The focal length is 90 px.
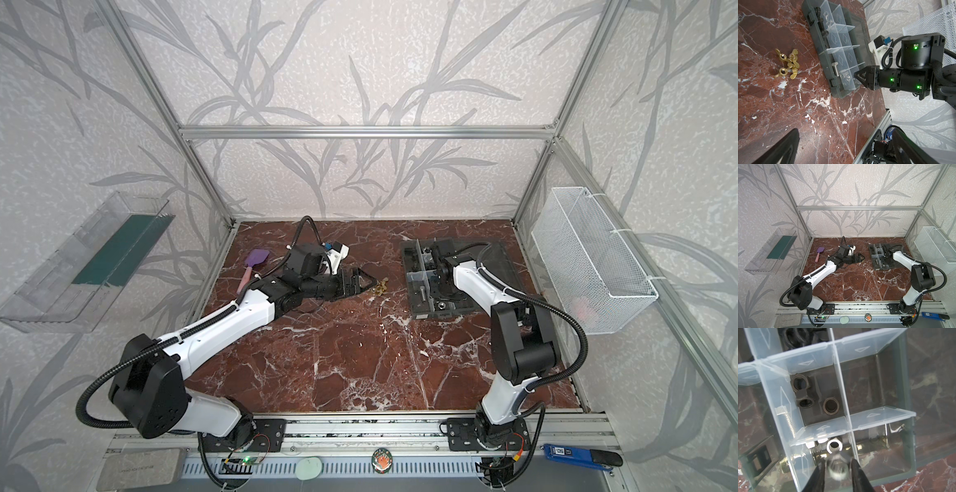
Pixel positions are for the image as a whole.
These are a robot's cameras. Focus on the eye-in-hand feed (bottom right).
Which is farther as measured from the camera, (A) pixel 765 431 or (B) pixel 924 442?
(B) pixel 924 442

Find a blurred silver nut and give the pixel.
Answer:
(837, 468)

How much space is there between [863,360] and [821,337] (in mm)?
62

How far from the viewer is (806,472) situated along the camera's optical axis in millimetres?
107

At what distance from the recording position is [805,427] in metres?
0.129

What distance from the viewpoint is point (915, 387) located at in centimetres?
15.6

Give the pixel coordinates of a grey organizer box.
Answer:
(906, 385)

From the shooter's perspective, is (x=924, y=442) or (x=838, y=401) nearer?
(x=838, y=401)

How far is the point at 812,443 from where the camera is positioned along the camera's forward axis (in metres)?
0.120

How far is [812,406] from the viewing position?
124 millimetres

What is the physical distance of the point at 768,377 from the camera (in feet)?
0.242

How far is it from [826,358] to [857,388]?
62 mm

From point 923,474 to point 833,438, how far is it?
0.184 metres

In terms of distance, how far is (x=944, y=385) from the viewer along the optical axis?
0.532ft

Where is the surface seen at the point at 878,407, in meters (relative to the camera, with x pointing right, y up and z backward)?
(0.047, 0.003, -0.149)

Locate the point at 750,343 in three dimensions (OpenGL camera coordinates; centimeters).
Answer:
(-7.4, 4.8, -6.4)

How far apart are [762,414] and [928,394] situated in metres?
0.258

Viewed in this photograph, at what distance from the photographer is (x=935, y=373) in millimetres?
157

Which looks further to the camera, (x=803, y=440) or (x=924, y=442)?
(x=924, y=442)
